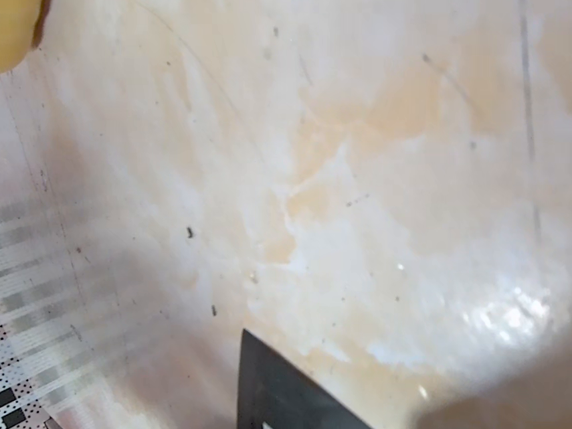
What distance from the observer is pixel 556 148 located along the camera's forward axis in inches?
2.11

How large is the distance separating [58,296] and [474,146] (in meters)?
0.32

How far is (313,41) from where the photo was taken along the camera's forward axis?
8.5 centimetres

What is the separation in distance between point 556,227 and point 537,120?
0.01m

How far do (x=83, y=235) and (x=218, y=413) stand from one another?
0.11 meters

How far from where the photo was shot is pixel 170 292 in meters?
0.18

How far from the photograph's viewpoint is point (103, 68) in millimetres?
163

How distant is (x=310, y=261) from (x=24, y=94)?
18.8 centimetres

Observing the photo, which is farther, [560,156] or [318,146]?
[318,146]

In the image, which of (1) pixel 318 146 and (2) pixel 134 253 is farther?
(2) pixel 134 253

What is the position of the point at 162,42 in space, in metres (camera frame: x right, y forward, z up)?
(-0.029, 0.129, 0.040)

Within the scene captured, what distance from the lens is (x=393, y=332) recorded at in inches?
3.53

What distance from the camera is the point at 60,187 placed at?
0.801ft

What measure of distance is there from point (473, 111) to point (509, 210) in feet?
0.05

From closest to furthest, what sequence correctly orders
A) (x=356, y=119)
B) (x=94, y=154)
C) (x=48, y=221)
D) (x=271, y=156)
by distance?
(x=356, y=119) < (x=271, y=156) < (x=94, y=154) < (x=48, y=221)

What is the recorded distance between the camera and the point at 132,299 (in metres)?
0.22

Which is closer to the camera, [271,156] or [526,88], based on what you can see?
[526,88]

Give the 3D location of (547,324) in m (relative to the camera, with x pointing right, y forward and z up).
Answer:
(0.040, 0.061, -0.016)

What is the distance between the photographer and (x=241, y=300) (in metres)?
0.14

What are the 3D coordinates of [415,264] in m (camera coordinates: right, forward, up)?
(0.024, 0.080, -0.008)

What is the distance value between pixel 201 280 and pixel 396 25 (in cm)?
10.7

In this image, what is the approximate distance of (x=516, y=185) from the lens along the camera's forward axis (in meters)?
0.06

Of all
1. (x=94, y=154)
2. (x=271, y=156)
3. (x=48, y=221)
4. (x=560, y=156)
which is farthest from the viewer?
(x=48, y=221)
